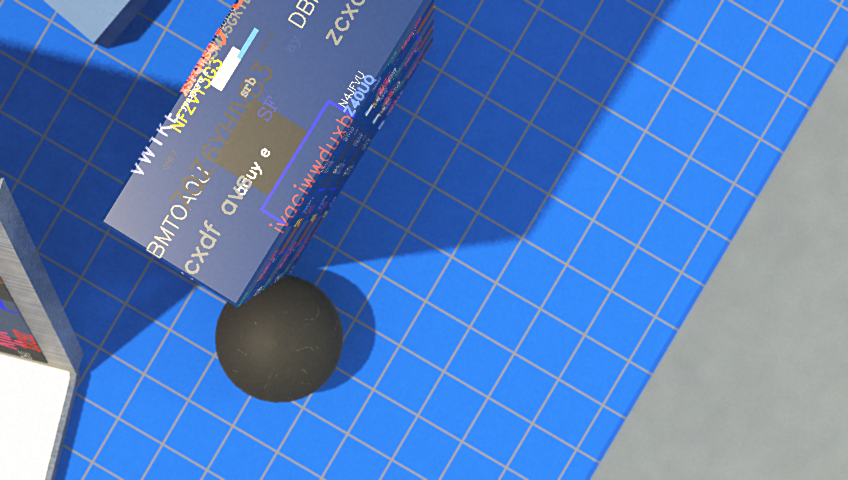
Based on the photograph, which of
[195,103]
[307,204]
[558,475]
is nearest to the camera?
[195,103]

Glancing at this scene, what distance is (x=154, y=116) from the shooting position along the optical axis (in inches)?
26.83

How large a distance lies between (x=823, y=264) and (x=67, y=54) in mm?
1024

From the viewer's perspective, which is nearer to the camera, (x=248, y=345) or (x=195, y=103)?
(x=195, y=103)

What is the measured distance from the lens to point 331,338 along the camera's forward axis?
65.0cm

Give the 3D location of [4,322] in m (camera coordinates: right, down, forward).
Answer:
(-0.131, 0.026, 0.611)

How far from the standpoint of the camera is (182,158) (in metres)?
0.49

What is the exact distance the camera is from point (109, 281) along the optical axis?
68.3cm

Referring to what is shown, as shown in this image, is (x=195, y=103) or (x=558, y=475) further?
(x=558, y=475)

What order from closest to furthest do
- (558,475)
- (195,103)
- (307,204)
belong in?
(195,103) → (307,204) → (558,475)

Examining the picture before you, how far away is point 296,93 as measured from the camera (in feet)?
1.60

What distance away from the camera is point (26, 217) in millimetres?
683

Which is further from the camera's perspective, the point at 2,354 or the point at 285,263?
the point at 2,354

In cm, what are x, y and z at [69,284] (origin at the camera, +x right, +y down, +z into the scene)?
(-12.3, 1.5, 68.3)

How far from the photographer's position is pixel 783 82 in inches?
26.80

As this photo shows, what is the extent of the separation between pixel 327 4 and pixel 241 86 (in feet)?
0.10

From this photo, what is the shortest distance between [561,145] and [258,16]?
21.5cm

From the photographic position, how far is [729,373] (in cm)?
160.1

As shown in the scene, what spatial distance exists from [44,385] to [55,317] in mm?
77

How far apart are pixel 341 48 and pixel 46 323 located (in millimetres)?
163

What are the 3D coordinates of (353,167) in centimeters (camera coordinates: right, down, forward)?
(-2.4, -2.5, 66.5)

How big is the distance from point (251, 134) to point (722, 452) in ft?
3.83

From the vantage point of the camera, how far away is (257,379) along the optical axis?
2.118 ft
